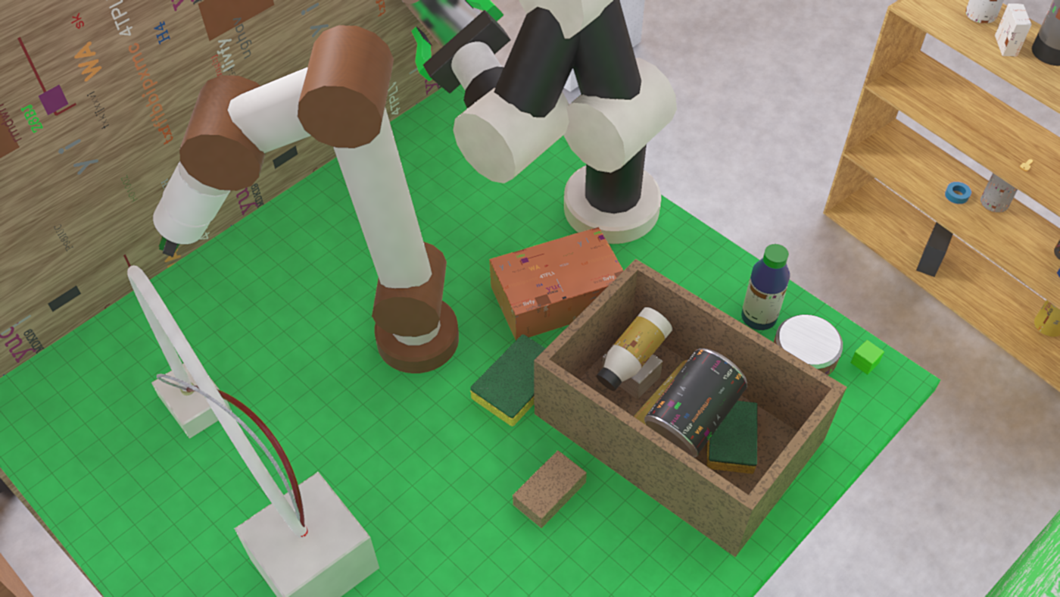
**How wide is the box at (549, 489) where the fingers would close on it? Don't use digits.**
Five centimetres

**what length is the can at (697, 401)
Don't use digits.**
Twelve centimetres

**Determine the physical width of the can at (697, 401). Don't use digits.**
Seven centimetres

